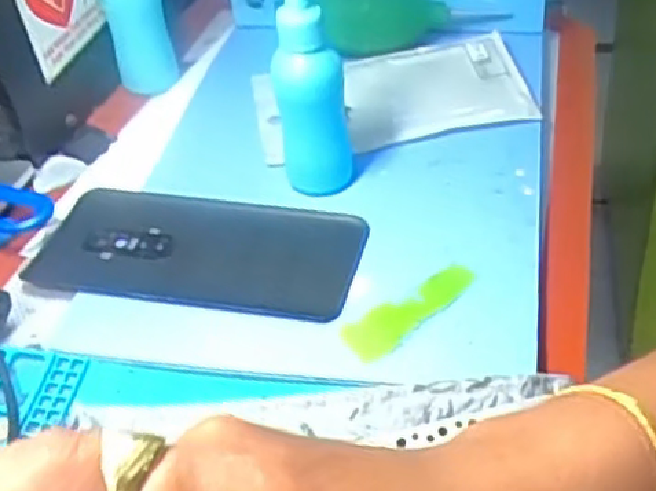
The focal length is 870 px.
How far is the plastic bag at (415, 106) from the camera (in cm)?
51.1
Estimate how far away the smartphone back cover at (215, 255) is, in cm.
41.4
